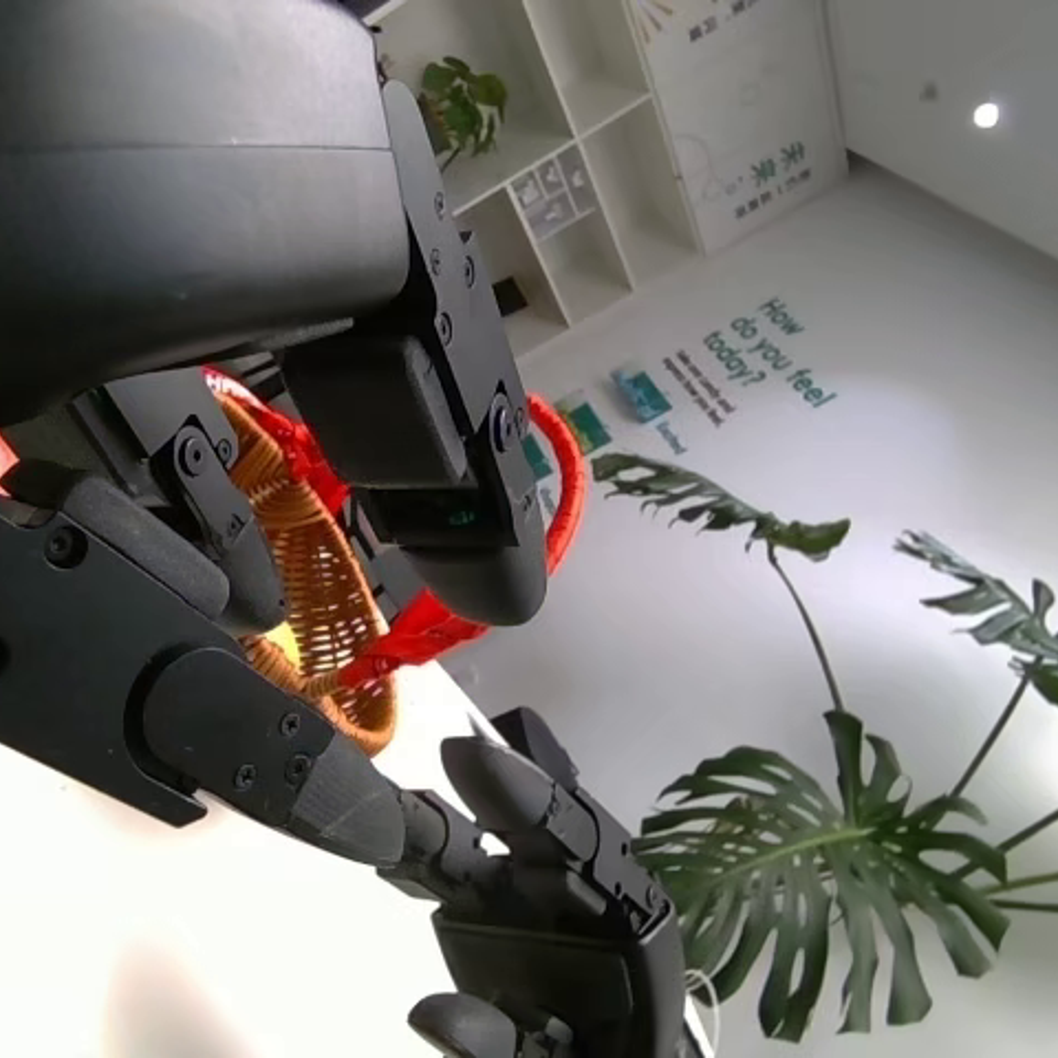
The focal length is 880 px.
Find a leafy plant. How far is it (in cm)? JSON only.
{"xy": [461, 100], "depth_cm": 357.0}
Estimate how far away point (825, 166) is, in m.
3.718
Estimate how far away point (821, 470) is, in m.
2.965
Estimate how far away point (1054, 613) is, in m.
2.351
